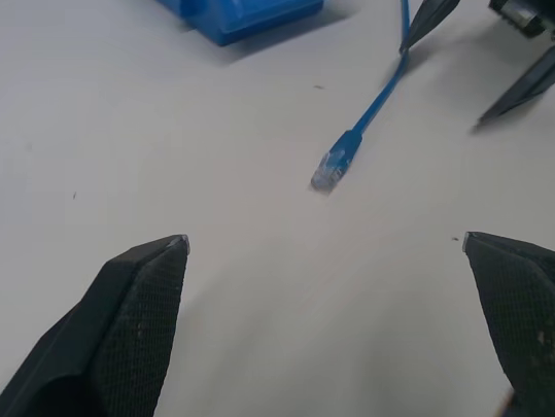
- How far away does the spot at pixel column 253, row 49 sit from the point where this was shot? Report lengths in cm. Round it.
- about 27 centimeters
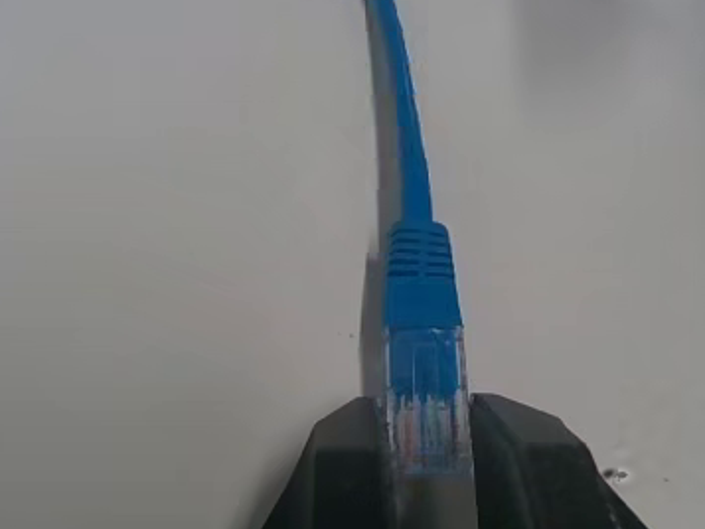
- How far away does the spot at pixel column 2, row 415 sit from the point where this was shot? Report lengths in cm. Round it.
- about 10 centimeters
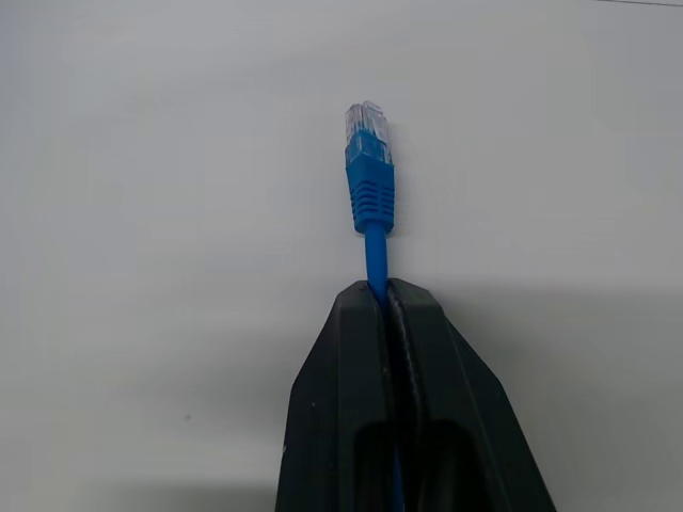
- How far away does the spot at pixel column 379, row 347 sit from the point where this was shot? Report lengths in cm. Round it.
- about 7 centimeters
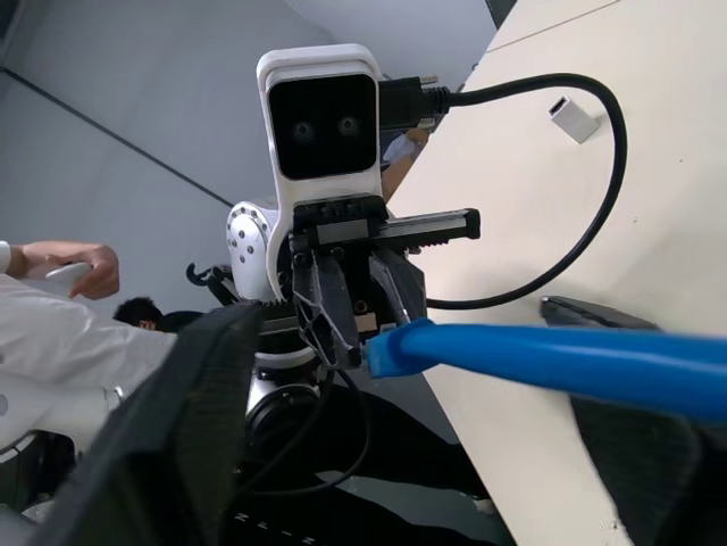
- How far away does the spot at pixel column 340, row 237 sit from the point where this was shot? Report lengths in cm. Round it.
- about 18 centimeters
